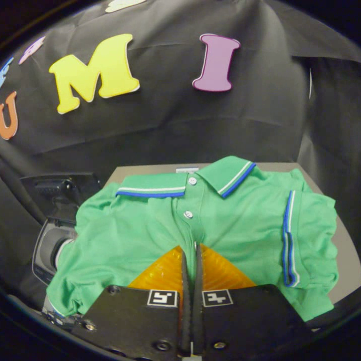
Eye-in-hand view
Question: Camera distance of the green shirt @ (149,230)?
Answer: Its depth is about 0.156 m.

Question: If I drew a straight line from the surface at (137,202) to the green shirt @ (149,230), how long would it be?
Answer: Roughly 0.056 m.

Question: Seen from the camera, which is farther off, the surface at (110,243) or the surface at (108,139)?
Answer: I think the surface at (108,139).

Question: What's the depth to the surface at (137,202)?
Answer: It's 0.199 m away.

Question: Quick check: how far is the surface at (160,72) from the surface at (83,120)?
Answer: Roughly 0.363 m in a straight line.

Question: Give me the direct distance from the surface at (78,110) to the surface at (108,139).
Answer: It comes to 0.205 m.

